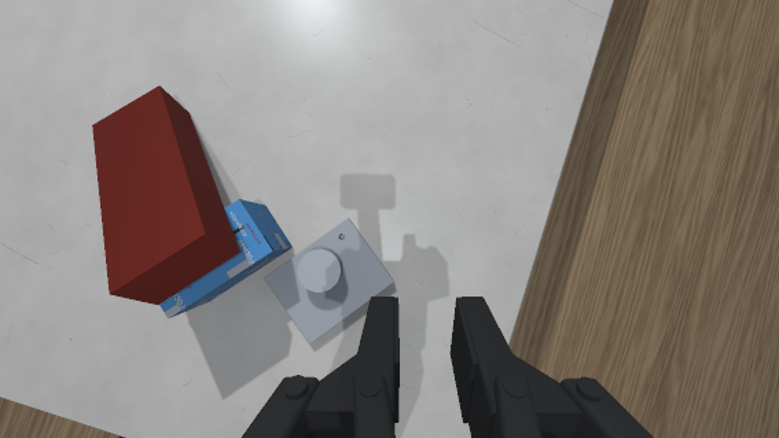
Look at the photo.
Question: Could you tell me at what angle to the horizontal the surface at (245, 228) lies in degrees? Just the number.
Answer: 0

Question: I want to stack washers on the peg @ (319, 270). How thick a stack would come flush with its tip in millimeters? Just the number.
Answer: 18

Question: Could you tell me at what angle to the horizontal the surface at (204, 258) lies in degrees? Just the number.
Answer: 63

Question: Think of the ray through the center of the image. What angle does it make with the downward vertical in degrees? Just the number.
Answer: 3

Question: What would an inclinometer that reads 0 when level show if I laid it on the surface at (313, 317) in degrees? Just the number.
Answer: 0

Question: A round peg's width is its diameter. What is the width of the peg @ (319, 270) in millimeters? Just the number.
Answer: 33

